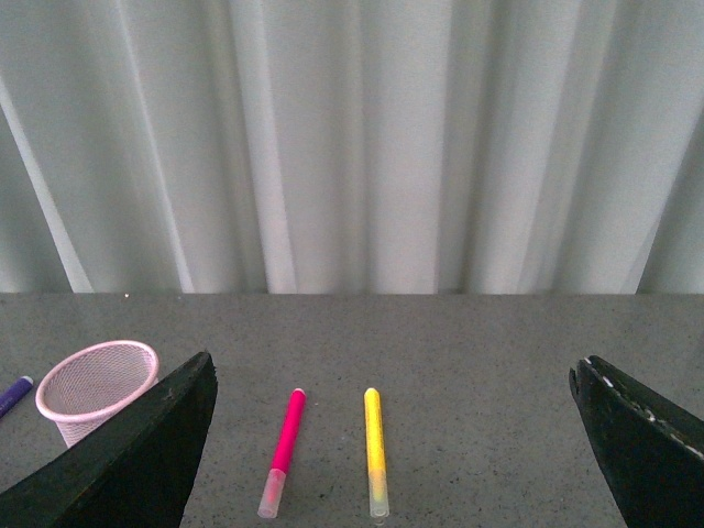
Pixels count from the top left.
farther one between pixel [352, 455] and pixel [138, 462]: pixel [352, 455]
farther one between pixel [157, 36] and pixel [579, 173]: pixel [579, 173]
farther one between pixel [490, 253] and pixel [255, 64]: pixel [490, 253]
Euclidean pixel [255, 64]–pixel [157, 36]: 0.107 metres
